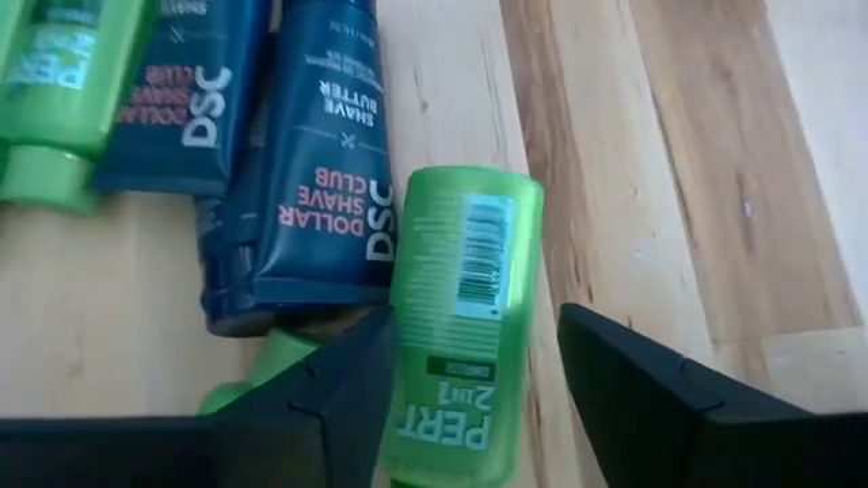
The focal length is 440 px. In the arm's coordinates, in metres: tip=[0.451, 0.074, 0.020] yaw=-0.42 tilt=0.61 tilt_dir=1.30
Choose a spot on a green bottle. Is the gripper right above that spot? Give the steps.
Green bottle: pixel (461, 293)
Where the gripper would land: (485, 318)
Error right in the picture ≈ -0.006 m
Error up in the picture ≈ 0.006 m
Picture right, in the arm's axes = (cos(yaw), sin(yaw)) = (cos(-0.42), sin(-0.42)) = (0.913, -0.408)
Picture up, in the arm's axes = (-sin(yaw), cos(yaw)) = (0.408, 0.913)
Move = error right × picture right + error up × picture up = -0.006 × (0.913, -0.408) + 0.006 × (0.408, 0.913) = (-0.003, 0.008) m
Goal = tip + move = (0.451, 0.074) + (-0.003, 0.008) = (0.448, 0.082) m
Length of the move = √((-0.003)² + 0.008²) = 0.009 m
Lined up (within 0.02 m)? 0.009 < 0.02, so yes
